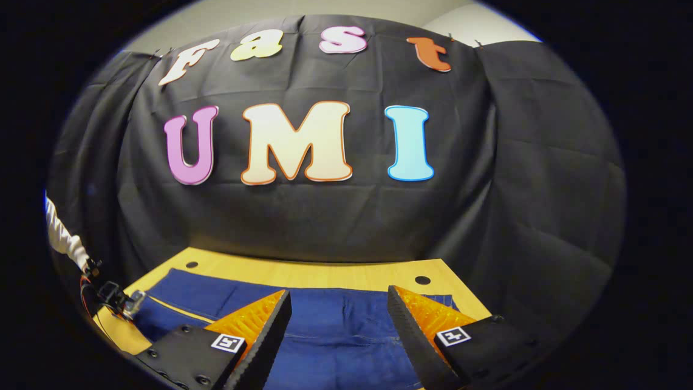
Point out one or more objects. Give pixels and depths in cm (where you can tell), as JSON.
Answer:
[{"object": "white sleeve", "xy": [61, 232]}, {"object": "jeans", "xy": [337, 342], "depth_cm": 31.5}, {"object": "bench", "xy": [313, 272], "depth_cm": 65.2}]

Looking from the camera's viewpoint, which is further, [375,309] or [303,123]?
[303,123]

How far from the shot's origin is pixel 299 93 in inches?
23.34

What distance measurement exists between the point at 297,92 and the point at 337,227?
58.2 centimetres

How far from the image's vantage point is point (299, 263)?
2.328 ft

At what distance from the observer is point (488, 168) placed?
0.75 m

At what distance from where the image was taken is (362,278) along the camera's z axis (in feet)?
2.06

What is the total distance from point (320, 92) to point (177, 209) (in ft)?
2.59

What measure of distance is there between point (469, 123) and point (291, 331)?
107.1 centimetres

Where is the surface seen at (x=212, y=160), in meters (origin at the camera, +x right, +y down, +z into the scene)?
(-0.476, -0.152, 0.572)

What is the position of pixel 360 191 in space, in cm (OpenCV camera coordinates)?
(4.9, -1.6, 68.5)

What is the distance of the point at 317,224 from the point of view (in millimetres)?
690

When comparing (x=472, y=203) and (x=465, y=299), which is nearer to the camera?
(x=465, y=299)

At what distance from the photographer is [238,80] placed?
536 mm

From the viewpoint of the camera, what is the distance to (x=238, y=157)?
1.956ft

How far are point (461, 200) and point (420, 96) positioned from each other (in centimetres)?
51.9

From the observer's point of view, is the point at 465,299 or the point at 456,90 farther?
the point at 456,90

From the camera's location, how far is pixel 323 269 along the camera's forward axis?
67.8cm
